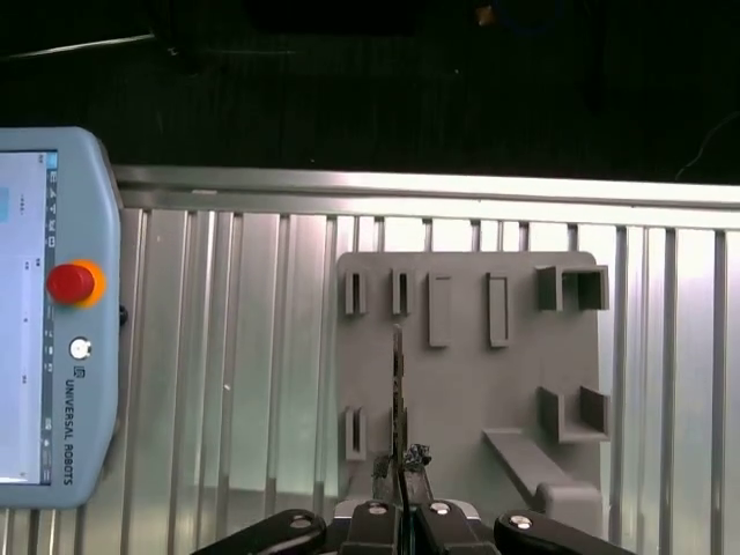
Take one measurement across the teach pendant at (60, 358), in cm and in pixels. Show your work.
Real size ≈ 29.3 cm
Endpoints: (60, 127), (60, 508)
Apparent size = 508 − 127 = 381 px
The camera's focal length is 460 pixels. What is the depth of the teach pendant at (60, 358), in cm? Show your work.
Distance from the camera = focal length × real size ÷ apparent size = 460 × 29.3 ÷ 381 = 35.4 cm
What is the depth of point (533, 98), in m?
1.147
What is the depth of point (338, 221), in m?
0.381
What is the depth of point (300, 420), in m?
0.375
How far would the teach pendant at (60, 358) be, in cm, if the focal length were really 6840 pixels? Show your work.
Distance from the camera = focal length × real size ÷ apparent size = 6840 × 29.3 ÷ 381 = 526.0 cm
